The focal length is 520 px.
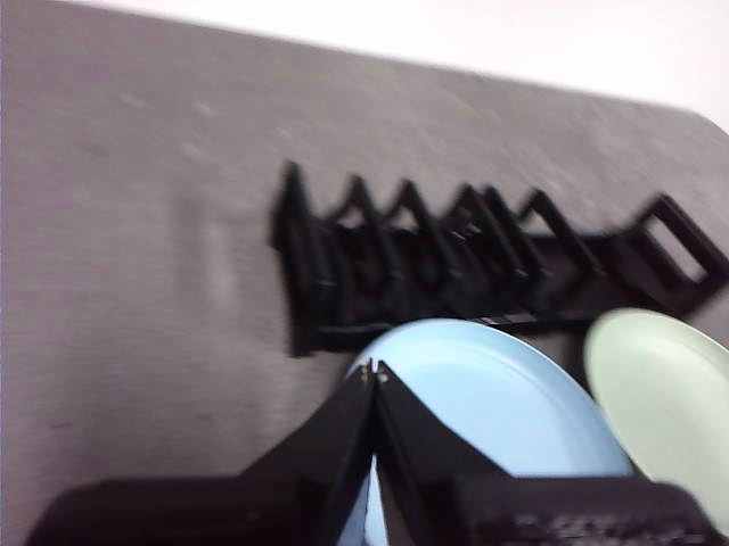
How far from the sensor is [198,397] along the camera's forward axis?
330 mm

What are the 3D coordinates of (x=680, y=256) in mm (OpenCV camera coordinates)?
(316, -18, 536)

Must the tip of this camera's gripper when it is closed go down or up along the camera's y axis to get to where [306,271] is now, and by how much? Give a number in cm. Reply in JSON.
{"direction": "up", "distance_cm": 2.8}

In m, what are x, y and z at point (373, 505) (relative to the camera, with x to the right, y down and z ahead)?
(0.000, 0.138, 0.308)

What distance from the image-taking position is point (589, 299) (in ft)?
1.594

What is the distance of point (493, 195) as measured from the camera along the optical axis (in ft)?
1.473

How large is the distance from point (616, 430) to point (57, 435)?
37.5 cm

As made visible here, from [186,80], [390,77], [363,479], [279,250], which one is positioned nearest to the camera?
[363,479]

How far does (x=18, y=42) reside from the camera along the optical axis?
0.520m

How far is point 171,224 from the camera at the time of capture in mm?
421

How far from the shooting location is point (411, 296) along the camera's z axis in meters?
0.412

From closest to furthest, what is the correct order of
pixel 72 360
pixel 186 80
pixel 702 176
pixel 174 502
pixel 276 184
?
pixel 174 502 < pixel 72 360 < pixel 276 184 < pixel 186 80 < pixel 702 176

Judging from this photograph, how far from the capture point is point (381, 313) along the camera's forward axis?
1.268 ft

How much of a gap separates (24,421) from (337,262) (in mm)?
226

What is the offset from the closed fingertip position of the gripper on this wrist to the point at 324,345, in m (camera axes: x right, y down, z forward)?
(-0.036, 0.026, 0.248)

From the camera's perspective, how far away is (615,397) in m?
0.415

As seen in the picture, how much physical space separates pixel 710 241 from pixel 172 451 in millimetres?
483

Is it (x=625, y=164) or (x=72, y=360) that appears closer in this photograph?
(x=72, y=360)

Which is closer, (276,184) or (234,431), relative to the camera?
(234,431)

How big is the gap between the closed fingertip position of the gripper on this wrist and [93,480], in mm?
227

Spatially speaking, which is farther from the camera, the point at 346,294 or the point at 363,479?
the point at 346,294

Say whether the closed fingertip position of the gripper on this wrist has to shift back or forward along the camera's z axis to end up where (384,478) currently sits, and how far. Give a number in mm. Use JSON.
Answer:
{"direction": "back", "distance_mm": 27}

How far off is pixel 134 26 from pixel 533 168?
50.0 centimetres

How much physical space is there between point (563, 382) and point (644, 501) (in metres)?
0.361

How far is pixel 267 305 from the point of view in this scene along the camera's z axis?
0.396m

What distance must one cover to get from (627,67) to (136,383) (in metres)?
0.892

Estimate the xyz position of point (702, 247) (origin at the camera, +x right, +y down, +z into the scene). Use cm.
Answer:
(30.2, -2.4, 47.8)
